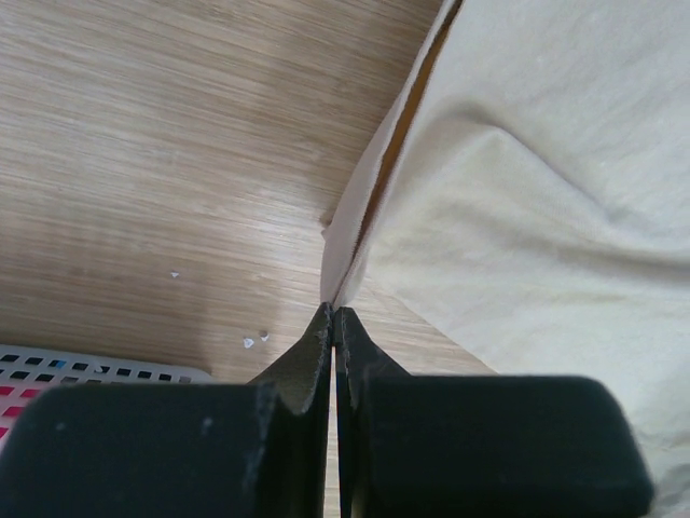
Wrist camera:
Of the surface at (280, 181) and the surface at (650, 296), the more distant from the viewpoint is the surface at (650, 296).
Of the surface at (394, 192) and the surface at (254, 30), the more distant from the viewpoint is the surface at (394, 192).
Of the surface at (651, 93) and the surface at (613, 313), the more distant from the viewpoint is the surface at (613, 313).
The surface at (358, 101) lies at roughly 8 inches from the camera.
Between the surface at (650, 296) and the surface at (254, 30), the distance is 11 inches.
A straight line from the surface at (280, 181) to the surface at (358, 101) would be 2 inches long.
